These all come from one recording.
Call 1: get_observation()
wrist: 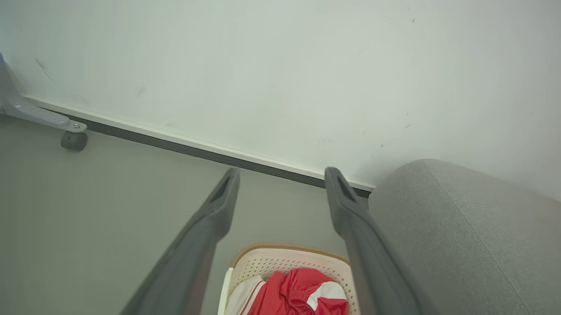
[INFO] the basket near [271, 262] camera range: 18.5 inches
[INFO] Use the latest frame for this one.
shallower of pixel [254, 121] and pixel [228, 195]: pixel [228, 195]
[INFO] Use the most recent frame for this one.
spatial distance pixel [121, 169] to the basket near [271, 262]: 19.3 inches
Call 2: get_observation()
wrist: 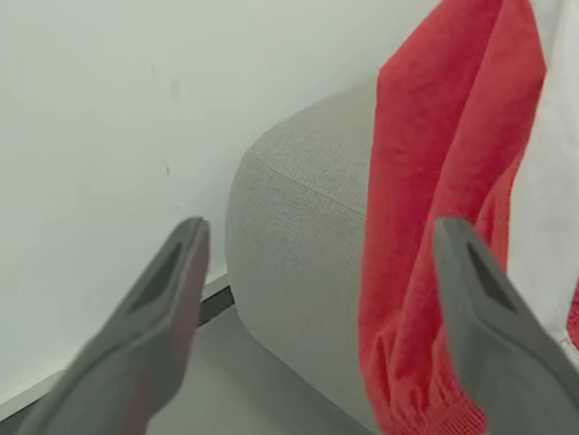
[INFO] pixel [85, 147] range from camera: 24.0 inches
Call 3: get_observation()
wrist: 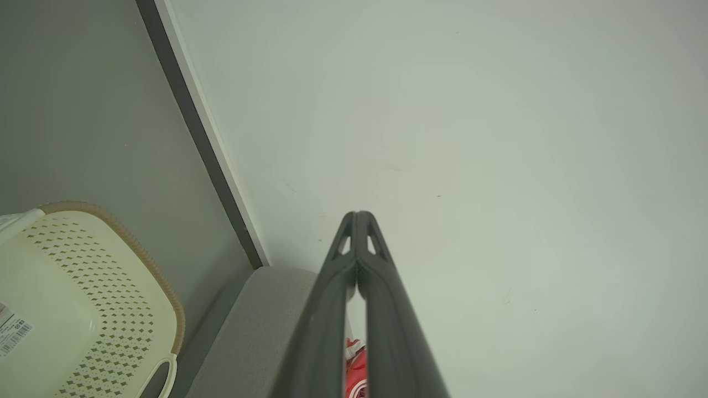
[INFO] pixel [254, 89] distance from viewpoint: 21.3 inches
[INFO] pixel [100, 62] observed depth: 16.0 inches
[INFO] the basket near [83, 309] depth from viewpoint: 14.3 inches
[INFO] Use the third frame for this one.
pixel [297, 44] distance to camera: 18.9 inches
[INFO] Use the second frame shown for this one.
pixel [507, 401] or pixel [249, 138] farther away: pixel [249, 138]
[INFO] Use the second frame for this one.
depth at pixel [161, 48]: 24.7 inches
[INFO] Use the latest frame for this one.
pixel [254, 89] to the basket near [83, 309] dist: 18.6 inches
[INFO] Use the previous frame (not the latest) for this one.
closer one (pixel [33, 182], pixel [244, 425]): pixel [33, 182]
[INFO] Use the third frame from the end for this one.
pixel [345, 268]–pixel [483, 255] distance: 10.4 inches
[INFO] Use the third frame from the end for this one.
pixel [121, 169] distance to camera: 23.0 inches
